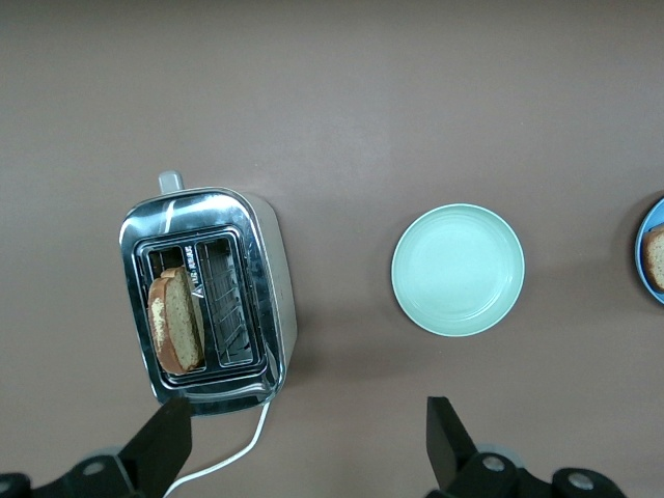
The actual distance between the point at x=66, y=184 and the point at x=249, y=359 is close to 40.9 centimeters.
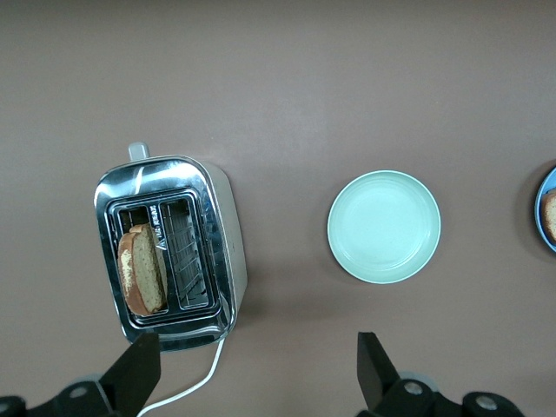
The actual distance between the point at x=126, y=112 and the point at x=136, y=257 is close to 32.0 centimeters.
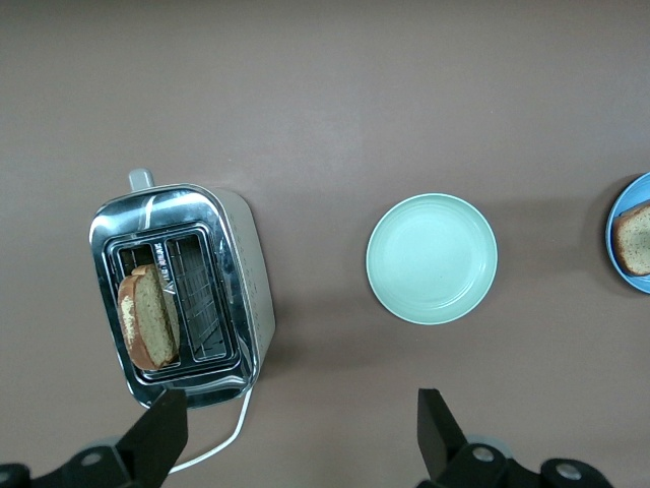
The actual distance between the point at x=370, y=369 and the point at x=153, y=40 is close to 59.4 centimeters.
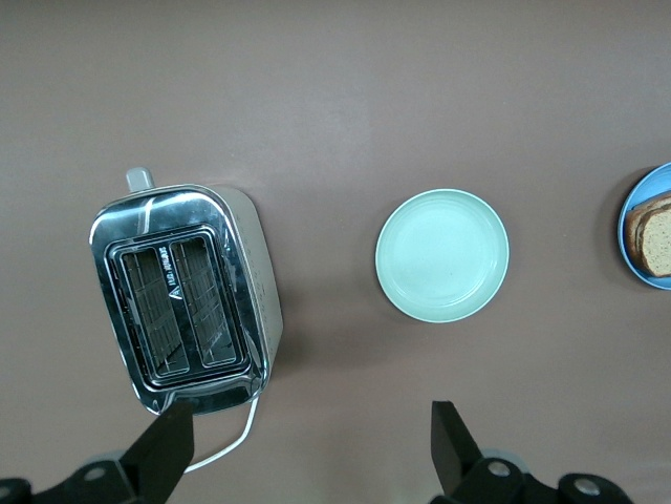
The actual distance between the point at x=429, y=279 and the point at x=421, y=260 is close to 3.2 centimeters.
